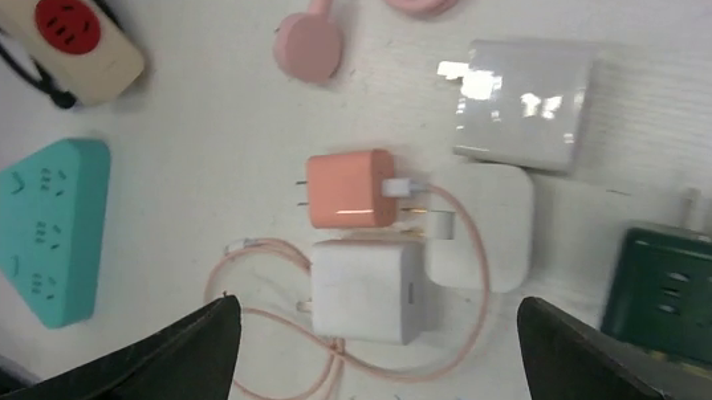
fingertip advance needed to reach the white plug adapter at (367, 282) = 0.083 meters
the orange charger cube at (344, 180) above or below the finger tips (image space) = above
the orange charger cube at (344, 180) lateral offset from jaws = left: 0.020 meters
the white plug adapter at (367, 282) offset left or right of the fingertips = left: 0.007 meters
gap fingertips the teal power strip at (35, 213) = 0.359 meters
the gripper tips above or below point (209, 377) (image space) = above
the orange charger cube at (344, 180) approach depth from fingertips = 0.123 meters
